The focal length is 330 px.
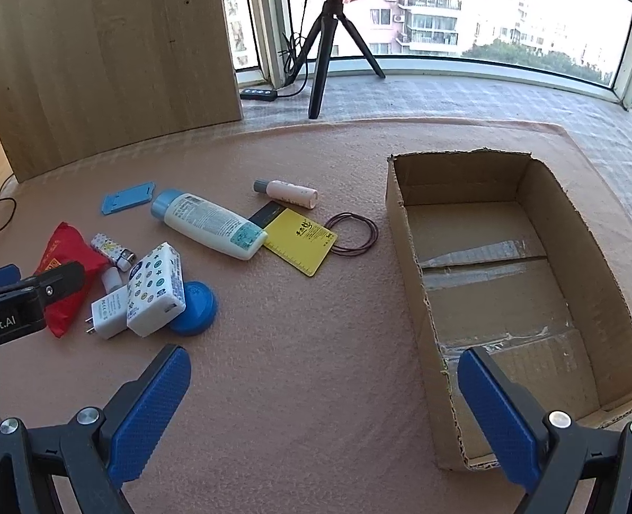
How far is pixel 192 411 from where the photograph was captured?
0.732 feet

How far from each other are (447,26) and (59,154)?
795mm

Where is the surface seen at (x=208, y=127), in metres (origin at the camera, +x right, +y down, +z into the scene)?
(-0.170, -0.203, 0.469)

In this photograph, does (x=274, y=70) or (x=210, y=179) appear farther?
(x=274, y=70)

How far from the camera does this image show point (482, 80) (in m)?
0.526

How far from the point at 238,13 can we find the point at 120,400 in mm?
614

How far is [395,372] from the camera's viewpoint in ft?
0.760

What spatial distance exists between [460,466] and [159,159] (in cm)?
49.8

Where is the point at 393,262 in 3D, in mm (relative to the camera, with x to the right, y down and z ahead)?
(70, 5, 291)

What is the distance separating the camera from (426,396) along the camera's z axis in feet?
0.712

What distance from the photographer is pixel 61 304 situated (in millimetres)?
257

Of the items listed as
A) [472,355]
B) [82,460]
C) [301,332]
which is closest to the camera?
[82,460]

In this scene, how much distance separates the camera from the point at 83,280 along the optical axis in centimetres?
17.0

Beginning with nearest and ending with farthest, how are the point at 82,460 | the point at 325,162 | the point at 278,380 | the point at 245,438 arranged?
the point at 82,460 → the point at 245,438 → the point at 278,380 → the point at 325,162

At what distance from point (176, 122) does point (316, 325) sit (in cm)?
40.5

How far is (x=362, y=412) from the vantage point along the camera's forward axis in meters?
0.216

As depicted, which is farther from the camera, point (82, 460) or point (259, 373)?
point (259, 373)

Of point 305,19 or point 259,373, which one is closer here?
point 259,373

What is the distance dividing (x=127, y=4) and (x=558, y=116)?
754mm

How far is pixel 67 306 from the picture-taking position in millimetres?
261

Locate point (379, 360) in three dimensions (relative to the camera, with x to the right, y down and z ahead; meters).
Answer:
(0.048, 0.079, 0.239)

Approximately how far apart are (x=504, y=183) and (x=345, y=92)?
322 millimetres

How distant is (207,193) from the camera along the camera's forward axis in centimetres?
37.0
